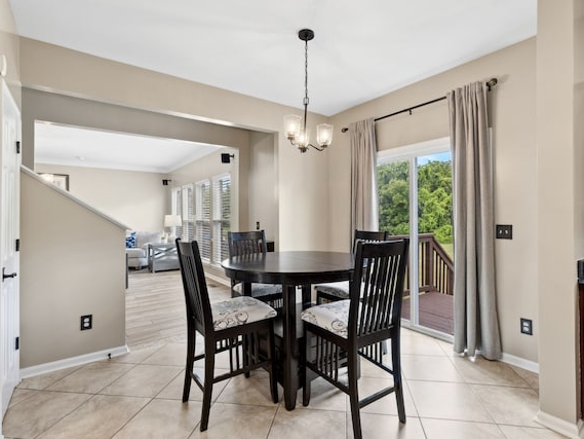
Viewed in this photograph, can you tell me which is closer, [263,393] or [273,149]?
[263,393]

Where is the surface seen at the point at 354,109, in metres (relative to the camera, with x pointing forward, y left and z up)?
(4.13, -0.83, 1.46)

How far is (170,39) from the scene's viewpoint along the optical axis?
2618mm

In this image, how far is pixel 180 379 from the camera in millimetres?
2421

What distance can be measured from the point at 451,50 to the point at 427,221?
1.66 m

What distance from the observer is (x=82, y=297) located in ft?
8.94

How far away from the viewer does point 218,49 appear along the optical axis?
2.77 m

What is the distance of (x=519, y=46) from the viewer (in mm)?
2600

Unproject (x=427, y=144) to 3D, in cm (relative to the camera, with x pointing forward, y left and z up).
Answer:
(327, -143, 79)

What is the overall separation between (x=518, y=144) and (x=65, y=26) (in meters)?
3.79

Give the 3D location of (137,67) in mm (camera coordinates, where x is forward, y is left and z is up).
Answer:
(3074, 1535, 1506)

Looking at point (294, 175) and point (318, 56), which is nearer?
point (318, 56)

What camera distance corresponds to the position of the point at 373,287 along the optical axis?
178 centimetres

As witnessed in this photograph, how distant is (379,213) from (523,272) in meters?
1.59

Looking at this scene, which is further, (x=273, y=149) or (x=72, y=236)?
(x=273, y=149)

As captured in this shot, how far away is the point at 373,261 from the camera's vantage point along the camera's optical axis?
173cm

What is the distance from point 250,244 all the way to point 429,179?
2057 millimetres

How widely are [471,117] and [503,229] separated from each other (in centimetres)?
103

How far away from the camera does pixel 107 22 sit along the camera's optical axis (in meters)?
2.40

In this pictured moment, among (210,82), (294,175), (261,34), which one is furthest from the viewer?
(294,175)

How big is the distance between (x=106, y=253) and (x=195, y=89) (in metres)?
1.93

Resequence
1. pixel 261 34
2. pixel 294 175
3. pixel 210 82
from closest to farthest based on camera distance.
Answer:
pixel 261 34 → pixel 210 82 → pixel 294 175

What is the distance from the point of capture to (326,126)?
9.09 ft
